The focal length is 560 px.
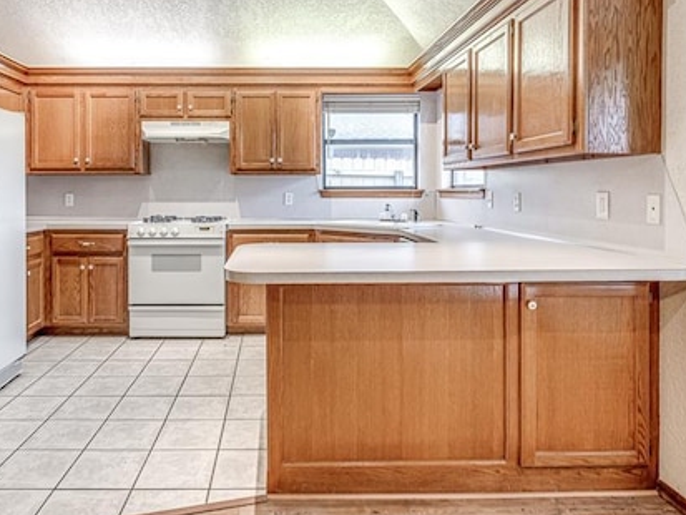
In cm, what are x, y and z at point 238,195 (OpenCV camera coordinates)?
(-98, -58, 509)

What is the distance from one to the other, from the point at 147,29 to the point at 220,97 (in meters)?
0.81

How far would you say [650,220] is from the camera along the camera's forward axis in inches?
92.3

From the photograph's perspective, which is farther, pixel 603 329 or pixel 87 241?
pixel 87 241

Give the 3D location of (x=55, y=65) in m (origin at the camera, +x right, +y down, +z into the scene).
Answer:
(-2.53, -1.68, 4.55)

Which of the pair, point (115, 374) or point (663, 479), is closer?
point (663, 479)

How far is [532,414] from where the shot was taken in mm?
2290

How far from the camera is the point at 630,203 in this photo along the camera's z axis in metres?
2.46

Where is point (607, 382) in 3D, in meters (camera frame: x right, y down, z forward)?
(0.99, 0.47, 2.32)

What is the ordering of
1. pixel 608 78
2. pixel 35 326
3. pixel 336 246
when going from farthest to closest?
pixel 35 326 > pixel 336 246 > pixel 608 78

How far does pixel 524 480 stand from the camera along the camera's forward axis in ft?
7.67

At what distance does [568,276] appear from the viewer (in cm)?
212

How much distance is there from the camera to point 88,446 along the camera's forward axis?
8.45ft

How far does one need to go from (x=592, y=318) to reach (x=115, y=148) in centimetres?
387

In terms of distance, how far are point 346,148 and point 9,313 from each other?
3.10 meters

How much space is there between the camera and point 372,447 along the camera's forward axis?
2242mm

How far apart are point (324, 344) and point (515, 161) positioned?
149 centimetres

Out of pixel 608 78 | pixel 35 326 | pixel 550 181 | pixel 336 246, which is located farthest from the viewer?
pixel 35 326

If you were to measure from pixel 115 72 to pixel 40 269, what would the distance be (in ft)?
5.76

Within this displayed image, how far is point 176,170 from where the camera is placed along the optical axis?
16.3 ft

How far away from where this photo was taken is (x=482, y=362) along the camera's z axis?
2.25 m

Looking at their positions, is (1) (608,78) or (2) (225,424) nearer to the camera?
(1) (608,78)

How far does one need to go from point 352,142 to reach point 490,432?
3356 millimetres
